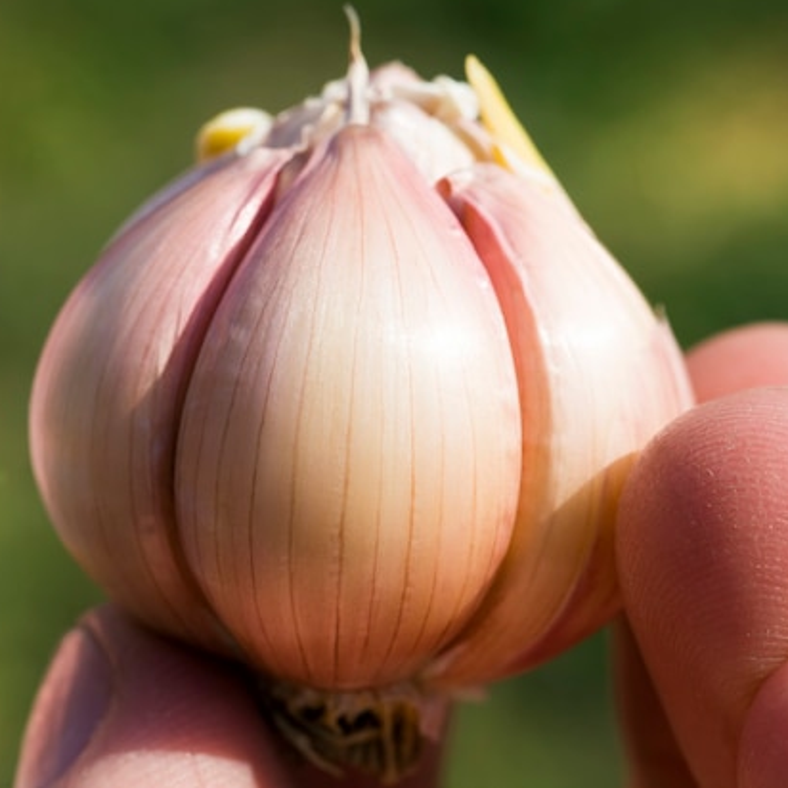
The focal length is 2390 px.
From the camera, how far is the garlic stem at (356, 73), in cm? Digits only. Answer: 14.7
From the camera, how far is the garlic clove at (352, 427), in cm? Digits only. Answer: 13.5
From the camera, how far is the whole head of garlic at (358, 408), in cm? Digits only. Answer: 13.5
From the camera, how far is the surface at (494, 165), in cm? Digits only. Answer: 14.9
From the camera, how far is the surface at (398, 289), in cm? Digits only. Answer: 13.7
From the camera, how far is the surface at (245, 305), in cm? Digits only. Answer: 13.8
